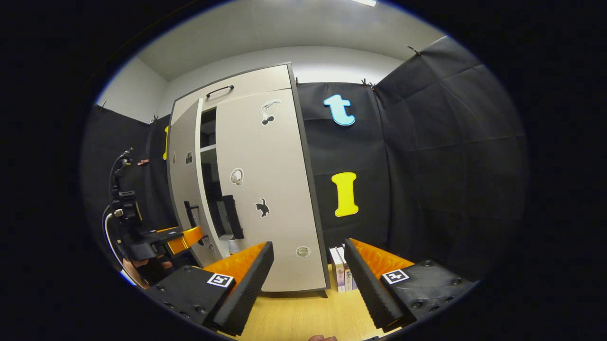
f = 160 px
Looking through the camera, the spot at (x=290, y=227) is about 414 millimetres away.
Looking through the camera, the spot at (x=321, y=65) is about 1063 millimetres away.
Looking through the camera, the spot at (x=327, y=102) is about 995 millimetres away.
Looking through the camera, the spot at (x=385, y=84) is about 883 millimetres away.
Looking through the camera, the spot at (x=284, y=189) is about 415 millimetres away.
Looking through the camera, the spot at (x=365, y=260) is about 92 millimetres away.
